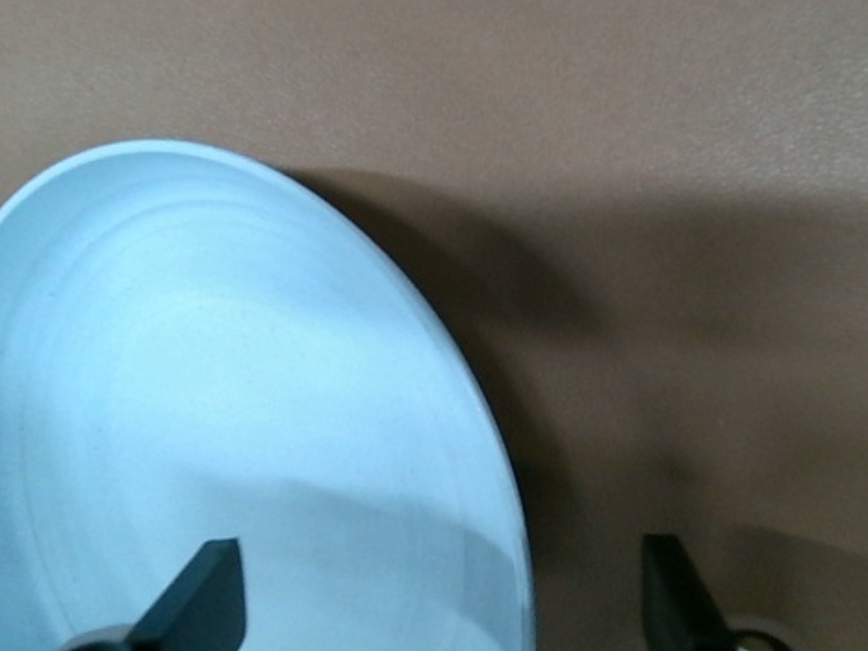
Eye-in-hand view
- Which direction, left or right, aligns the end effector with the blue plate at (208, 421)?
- left
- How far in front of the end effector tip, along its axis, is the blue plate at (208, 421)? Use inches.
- 1.7 in
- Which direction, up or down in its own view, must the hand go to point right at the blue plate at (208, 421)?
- up
